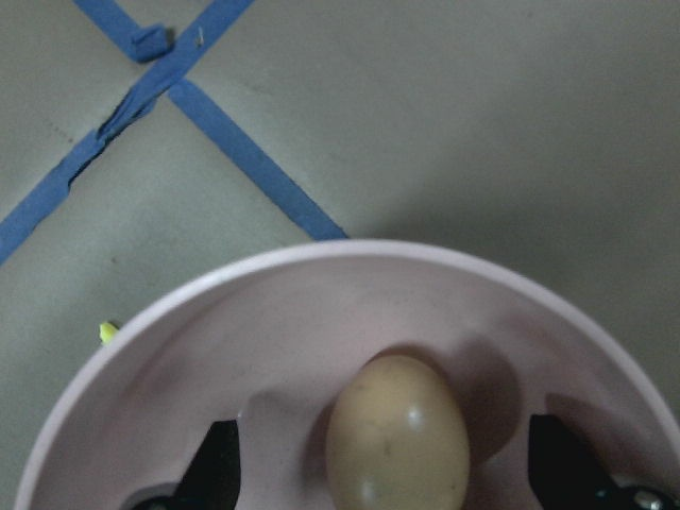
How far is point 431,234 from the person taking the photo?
0.552 ft

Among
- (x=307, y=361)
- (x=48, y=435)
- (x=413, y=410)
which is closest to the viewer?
(x=48, y=435)

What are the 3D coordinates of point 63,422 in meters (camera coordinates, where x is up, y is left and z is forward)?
(-0.036, 0.061, 0.106)

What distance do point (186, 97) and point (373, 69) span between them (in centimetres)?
6.3

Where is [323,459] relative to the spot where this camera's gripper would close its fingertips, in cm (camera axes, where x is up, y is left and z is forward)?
(-1.1, 1.9, 0.6)

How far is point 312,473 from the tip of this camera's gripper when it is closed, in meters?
0.029

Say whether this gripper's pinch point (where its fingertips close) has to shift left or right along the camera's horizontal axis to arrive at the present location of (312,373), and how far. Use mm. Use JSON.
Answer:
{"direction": "left", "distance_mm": 22}

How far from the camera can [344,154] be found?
166 millimetres

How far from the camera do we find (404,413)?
0.136 m

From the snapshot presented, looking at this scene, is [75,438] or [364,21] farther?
[364,21]

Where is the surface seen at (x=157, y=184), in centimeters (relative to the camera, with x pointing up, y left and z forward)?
(2.4, 6.3, 16.6)

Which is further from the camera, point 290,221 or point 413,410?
point 290,221

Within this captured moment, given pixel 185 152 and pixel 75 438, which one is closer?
pixel 75 438

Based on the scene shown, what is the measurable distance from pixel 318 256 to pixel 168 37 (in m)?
0.104

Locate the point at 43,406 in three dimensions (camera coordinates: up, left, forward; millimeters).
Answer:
(-54, 106, 172)

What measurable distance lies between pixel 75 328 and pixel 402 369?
0.113 metres

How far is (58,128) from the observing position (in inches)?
6.50

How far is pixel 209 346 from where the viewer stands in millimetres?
145

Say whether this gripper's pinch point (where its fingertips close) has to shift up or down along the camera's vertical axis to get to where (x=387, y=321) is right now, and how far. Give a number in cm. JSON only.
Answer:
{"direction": "up", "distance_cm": 3.7}

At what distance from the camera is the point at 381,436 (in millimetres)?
135

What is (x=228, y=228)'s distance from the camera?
0.548 feet

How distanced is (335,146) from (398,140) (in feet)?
0.071

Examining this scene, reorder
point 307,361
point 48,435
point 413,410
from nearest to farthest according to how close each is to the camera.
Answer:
point 48,435
point 413,410
point 307,361

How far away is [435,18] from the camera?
0.163m

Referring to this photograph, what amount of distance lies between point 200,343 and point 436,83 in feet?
0.370

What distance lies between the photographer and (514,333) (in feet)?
0.448
